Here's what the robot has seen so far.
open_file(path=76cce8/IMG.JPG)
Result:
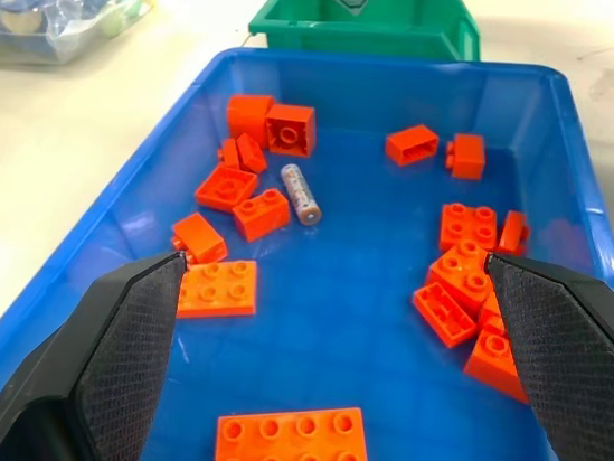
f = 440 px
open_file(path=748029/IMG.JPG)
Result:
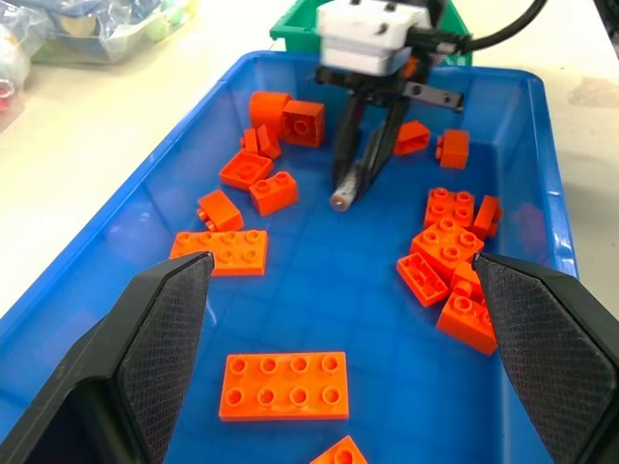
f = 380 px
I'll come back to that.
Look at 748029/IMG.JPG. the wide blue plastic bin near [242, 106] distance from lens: 32.0 cm
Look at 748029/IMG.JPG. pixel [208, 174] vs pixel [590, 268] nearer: Pixel [590, 268]
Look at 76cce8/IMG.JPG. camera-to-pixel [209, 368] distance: 21.4 cm
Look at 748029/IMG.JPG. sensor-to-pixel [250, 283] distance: 23.7 cm
